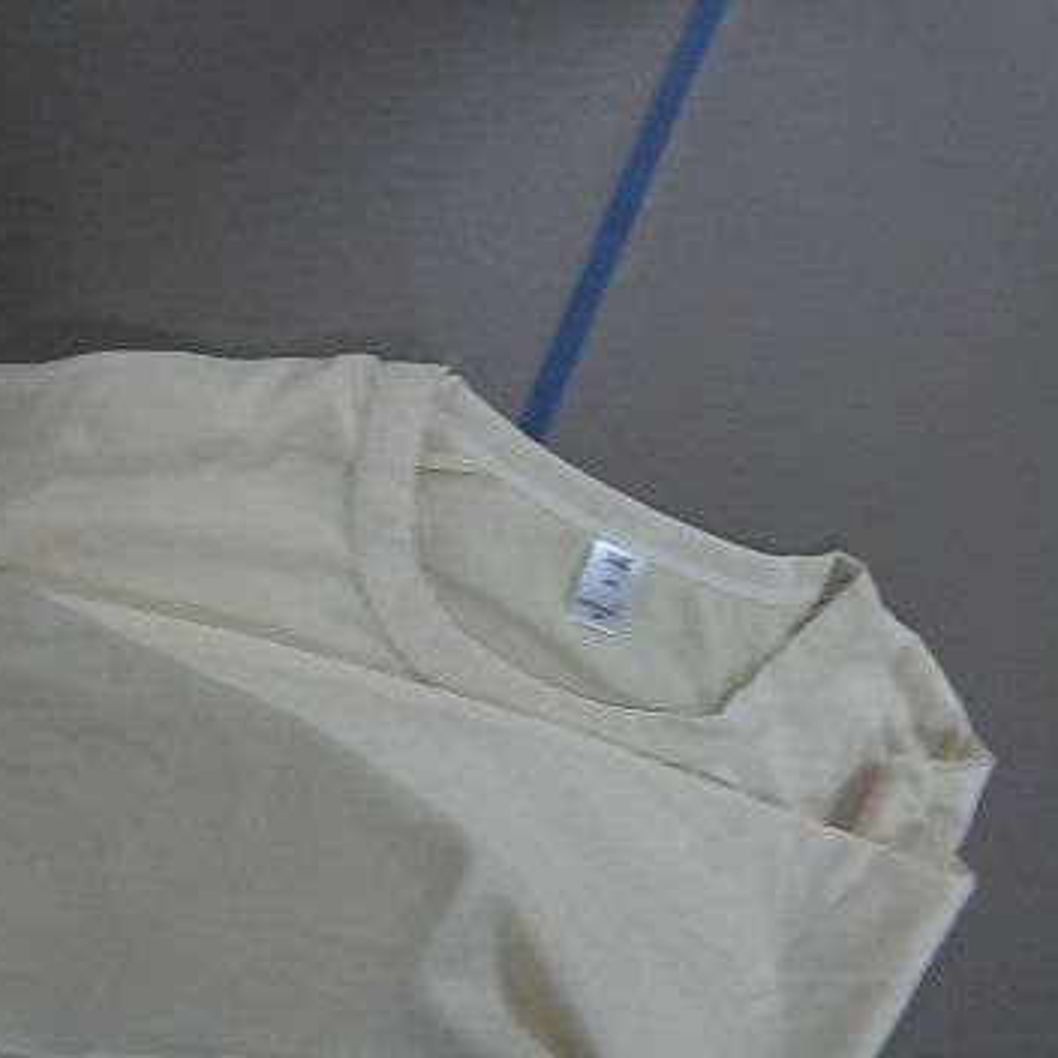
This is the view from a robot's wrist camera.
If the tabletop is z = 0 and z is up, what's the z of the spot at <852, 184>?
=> Approximately 0.0 cm.
